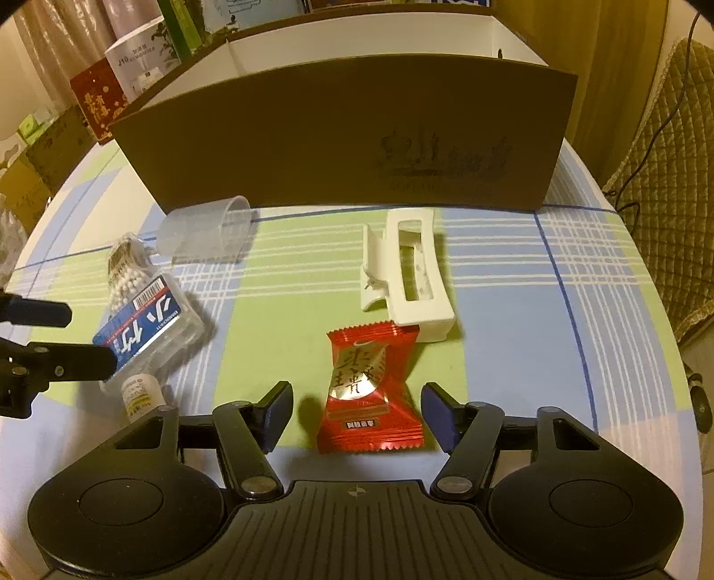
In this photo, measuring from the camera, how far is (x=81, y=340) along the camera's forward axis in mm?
228

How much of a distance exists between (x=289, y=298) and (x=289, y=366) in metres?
0.05

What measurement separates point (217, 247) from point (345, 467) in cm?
17.9

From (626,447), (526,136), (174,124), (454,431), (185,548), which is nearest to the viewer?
(185,548)

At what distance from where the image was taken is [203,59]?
28.0 cm

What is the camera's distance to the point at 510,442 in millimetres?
80

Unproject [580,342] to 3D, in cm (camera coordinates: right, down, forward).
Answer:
(13.7, 2.0, 16.9)

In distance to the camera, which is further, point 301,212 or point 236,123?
point 301,212

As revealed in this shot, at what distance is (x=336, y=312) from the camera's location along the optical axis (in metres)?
0.21

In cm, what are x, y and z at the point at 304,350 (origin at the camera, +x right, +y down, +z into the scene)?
(-3.0, 2.5, 19.5)

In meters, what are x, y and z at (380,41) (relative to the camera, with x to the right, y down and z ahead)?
(0.031, -0.322, 0.307)

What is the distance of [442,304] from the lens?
168 millimetres

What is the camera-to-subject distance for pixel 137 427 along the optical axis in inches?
2.83

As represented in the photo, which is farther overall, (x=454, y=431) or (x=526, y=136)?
(x=526, y=136)

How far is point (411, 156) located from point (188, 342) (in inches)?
7.54

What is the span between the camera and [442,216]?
0.773 feet

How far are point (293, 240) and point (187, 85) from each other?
0.24 m

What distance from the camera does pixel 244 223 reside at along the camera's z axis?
253mm

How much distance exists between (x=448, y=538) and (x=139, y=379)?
0.19 metres

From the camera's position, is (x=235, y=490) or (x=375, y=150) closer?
(x=235, y=490)

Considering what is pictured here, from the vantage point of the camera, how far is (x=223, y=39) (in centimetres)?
30.3

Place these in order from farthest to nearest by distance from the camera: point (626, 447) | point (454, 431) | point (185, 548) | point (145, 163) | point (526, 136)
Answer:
point (145, 163), point (526, 136), point (626, 447), point (454, 431), point (185, 548)

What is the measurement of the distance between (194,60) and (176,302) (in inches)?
11.73
